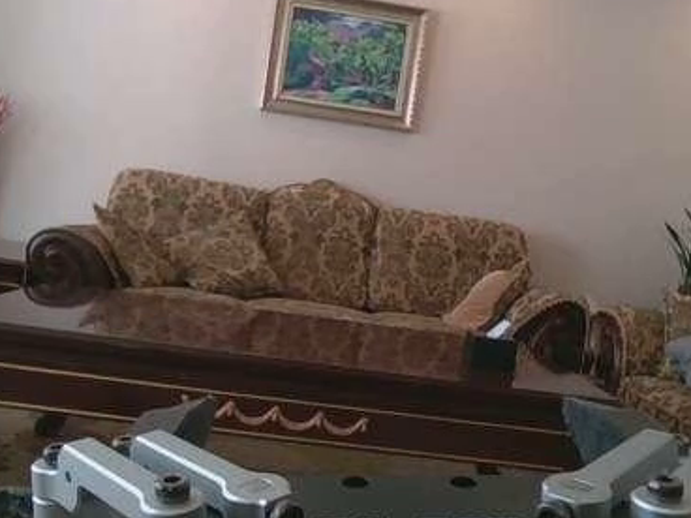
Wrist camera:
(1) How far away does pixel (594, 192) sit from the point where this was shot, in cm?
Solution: 388.9 cm
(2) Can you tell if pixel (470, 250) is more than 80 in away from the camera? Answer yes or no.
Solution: Yes
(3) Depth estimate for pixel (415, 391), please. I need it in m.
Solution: 1.788 m
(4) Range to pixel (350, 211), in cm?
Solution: 357.8 cm
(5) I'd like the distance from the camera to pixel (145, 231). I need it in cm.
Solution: 337.7 cm
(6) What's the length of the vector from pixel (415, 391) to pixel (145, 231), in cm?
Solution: 197.5 cm
